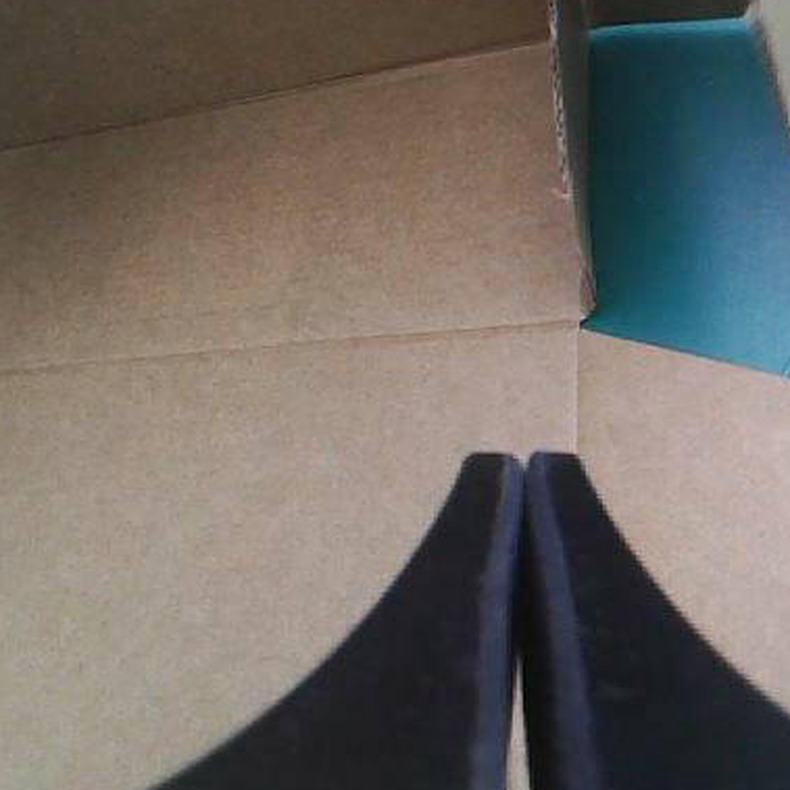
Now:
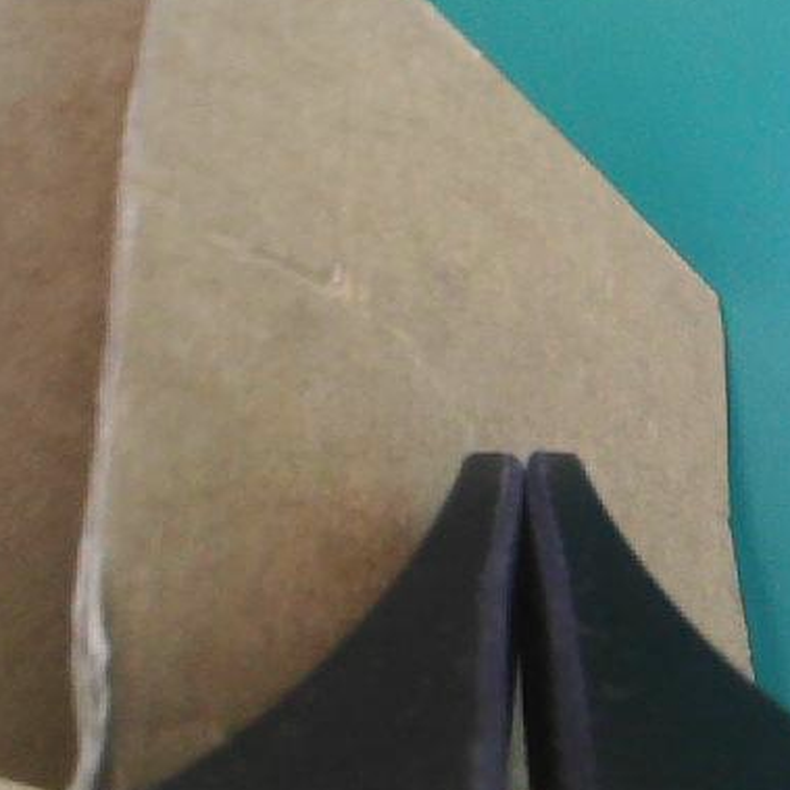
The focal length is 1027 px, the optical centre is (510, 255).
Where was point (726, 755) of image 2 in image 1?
on the gripper
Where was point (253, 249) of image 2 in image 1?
out of view
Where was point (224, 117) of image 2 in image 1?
out of view
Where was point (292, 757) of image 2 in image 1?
on the gripper
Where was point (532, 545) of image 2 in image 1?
on the gripper
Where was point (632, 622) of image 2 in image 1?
on the gripper
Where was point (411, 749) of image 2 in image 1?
on the gripper
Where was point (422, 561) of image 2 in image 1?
on the gripper
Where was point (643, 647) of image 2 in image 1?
on the gripper
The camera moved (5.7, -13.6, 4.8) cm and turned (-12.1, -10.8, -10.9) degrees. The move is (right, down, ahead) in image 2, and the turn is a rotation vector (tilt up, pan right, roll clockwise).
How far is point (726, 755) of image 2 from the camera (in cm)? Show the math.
Same point in image 1: it moves with the camera, so can't triangulate
Estimated depth ~ 6.5 cm
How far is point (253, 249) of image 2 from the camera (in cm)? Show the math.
Same point in image 1: out of view, so can't triangulate
Estimated depth ~ 11.2 cm
